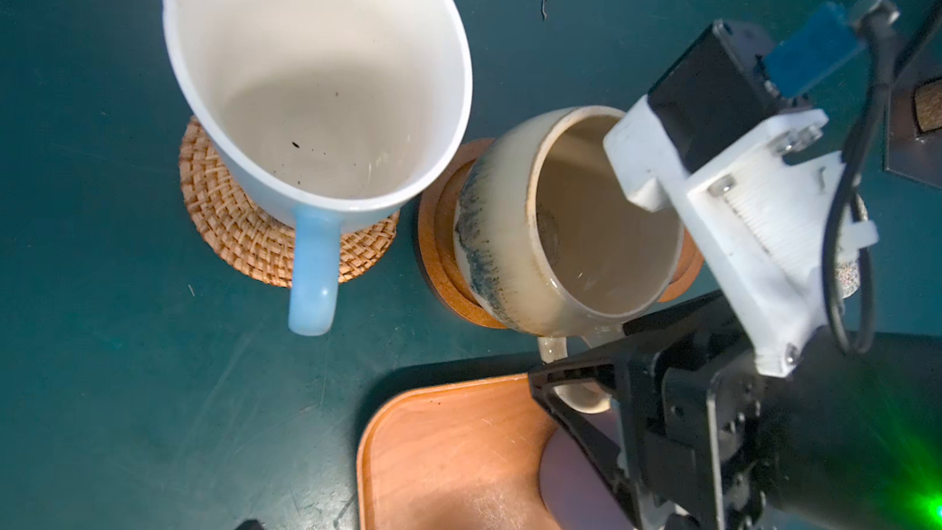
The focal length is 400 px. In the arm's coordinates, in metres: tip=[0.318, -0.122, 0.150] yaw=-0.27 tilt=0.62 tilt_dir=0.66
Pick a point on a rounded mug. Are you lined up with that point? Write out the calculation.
Rounded mug: pixel (491, 258)
Going straight down, the gripper lands at: (369, 386)
Offset right in the image ≈ 0.037 m
Offset up in the image ≈ 0.061 m
Image right, in the arm's axes = (cos(yaw), sin(yaw)) = (cos(-0.27), sin(-0.27)) = (0.964, -0.267)
Image up, in the arm's axes = (-sin(yaw), cos(yaw)) = (0.267, 0.964)
Move = offset right * image right + offset up * image up = 0.037 * (0.964, -0.267) + 0.061 * (0.267, 0.964) = (0.052, 0.049) m
New position = tip + move = (0.318, -0.122) + (0.052, 0.049) = (0.370, -0.073) m
Length of the move = sqrt(0.052^2 + 0.049^2) = 0.071 m
Lined up (within 0.02 m)? 0.071 >= 0.02, so no
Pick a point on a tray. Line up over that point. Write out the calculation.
Tray: pixel (444, 468)
Going straight down, the gripper lands at: (369, 386)
Offset right in the image ≈ 0.043 m
Offset up in the image ≈ -0.049 m
Image right, in the arm's axes = (cos(yaw), sin(yaw)) = (cos(-0.27), sin(-0.27)) = (0.964, -0.267)
Image up, in the arm's axes = (-sin(yaw), cos(yaw)) = (0.267, 0.964)
Move = offset right * image right + offset up * image up = 0.043 * (0.964, -0.267) + (-0.049) * (0.267, 0.964) = (0.028, -0.059) m
New position = tip + move = (0.318, -0.122) + (0.028, -0.059) = (0.346, -0.181) m
Length of the move = sqrt(0.028^2 + (-0.059)^2) = 0.065 m
Lined up to begin with (within 0.02 m)? 0.065 >= 0.02, so no
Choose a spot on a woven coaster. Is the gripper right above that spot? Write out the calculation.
Woven coaster: pixel (221, 223)
Going straight down, the gripper lands at: (369, 386)
Offset right in the image ≈ -0.071 m
Offset up in the image ≈ 0.081 m
Image right, in the arm's axes = (cos(yaw), sin(yaw)) = (cos(-0.27), sin(-0.27)) = (0.964, -0.267)
Image up, in the arm's axes = (-sin(yaw), cos(yaw)) = (0.267, 0.964)
Move = offset right * image right + offset up * image up = -0.071 * (0.964, -0.267) + 0.081 * (0.267, 0.964) = (-0.047, 0.097) m
New position = tip + move = (0.318, -0.122) + (-0.047, 0.097) = (0.271, -0.025) m
Length of the move = sqrt((-0.047)^2 + 0.097^2) = 0.108 m
Lined up (within 0.02 m)? 0.108 >= 0.02, so no
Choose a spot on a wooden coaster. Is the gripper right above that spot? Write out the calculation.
Wooden coaster: pixel (432, 249)
Going straight down, the gripper lands at: (369, 386)
Offset right in the image ≈ 0.032 m
Offset up in the image ≈ 0.071 m
Image right, in the arm's axes = (cos(yaw), sin(yaw)) = (cos(-0.27), sin(-0.27)) = (0.964, -0.267)
Image up, in the arm's axes = (-sin(yaw), cos(yaw)) = (0.267, 0.964)
Move = offset right * image right + offset up * image up = 0.032 * (0.964, -0.267) + 0.071 * (0.267, 0.964) = (0.050, 0.060) m
New position = tip + move = (0.318, -0.122) + (0.050, 0.060) = (0.368, -0.062) m
Length of the move = sqrt(0.050^2 + 0.060^2) = 0.078 m
Lined up (within 0.02 m)? 0.078 >= 0.02, so no
